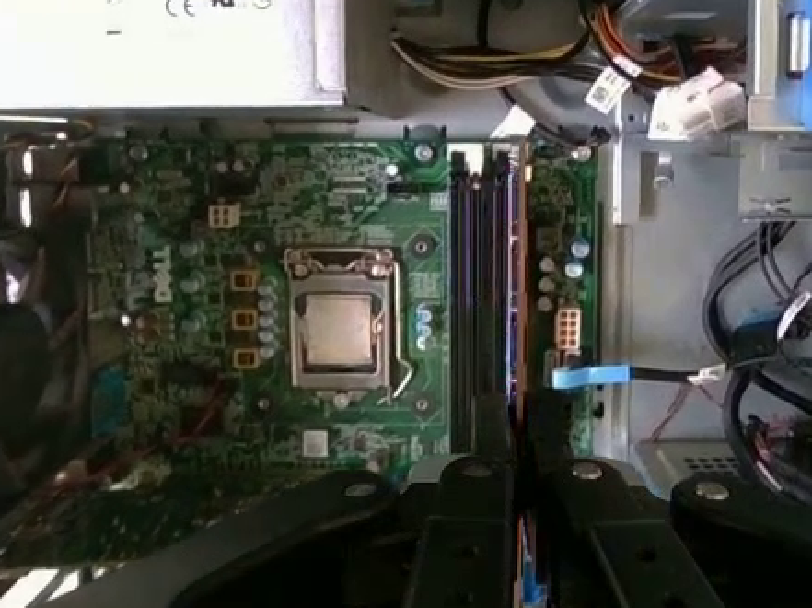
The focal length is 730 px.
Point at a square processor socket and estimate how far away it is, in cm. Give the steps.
Position in the image: (345, 292)
Edge pixels: (341, 249), (341, 389)
Span in pixels = 389 - 249 = 140 px
Actual span ≈ 6.6 cm
Distance from the camera = focal length × actual span / span in pixels = 730 × 6.6 / 140 = 34.4 cm
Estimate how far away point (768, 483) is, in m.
0.289
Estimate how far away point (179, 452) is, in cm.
34.8
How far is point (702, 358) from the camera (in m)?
0.360
